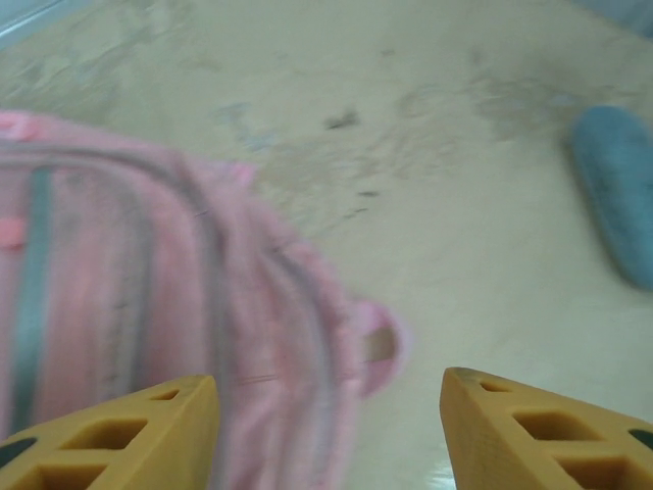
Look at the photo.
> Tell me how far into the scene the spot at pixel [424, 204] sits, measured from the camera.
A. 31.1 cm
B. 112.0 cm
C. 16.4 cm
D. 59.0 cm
A
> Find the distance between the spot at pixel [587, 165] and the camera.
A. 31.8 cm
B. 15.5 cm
A
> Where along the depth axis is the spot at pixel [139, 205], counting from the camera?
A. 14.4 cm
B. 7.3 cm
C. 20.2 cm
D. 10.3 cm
C
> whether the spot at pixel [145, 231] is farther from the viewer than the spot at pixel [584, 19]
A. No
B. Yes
A
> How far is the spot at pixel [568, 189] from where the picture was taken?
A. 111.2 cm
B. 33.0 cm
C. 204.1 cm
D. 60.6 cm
B
